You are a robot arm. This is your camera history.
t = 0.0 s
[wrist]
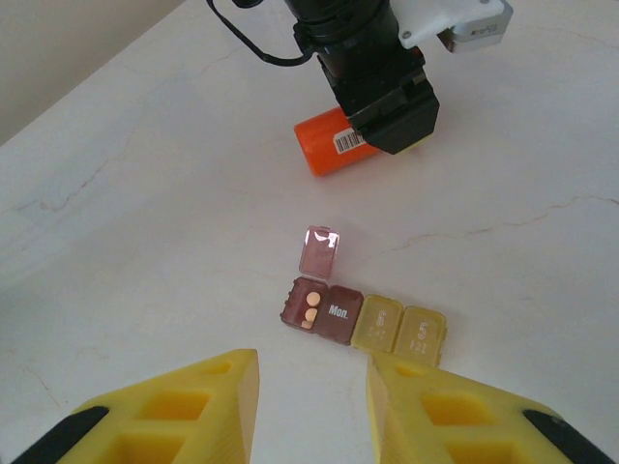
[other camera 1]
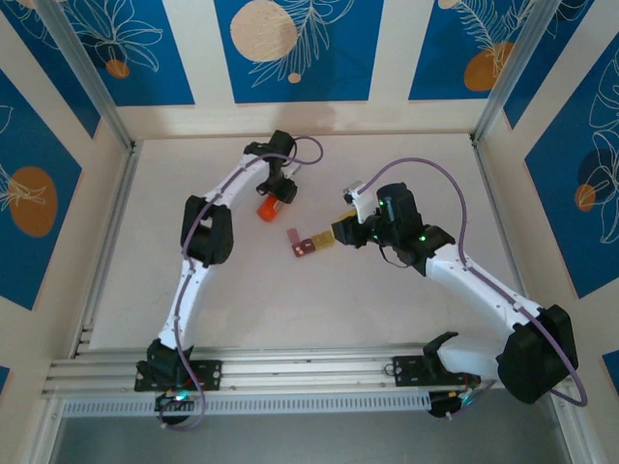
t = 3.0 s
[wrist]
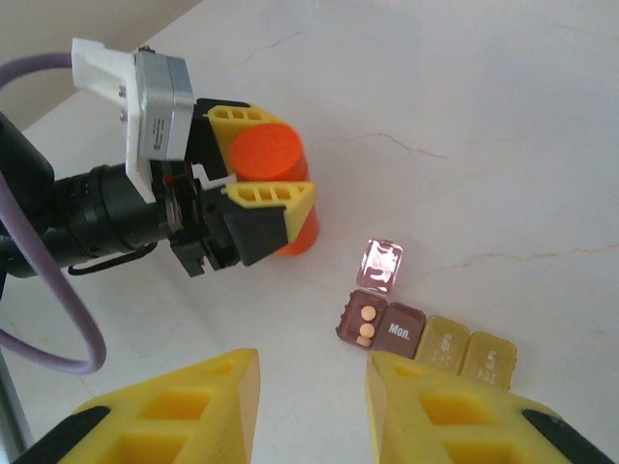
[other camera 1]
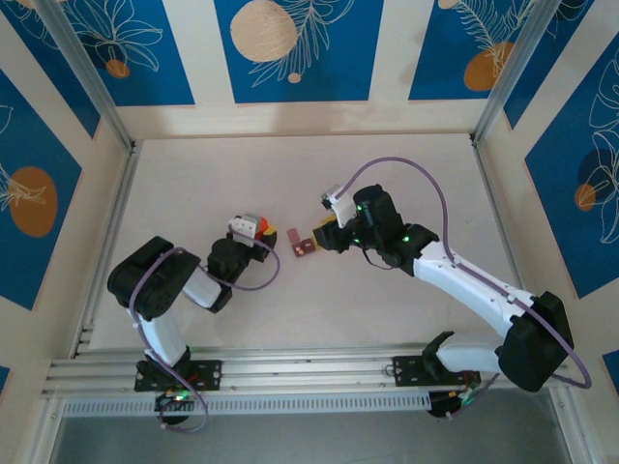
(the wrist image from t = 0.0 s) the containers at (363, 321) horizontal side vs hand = right
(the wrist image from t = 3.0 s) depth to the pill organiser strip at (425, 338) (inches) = 10.0
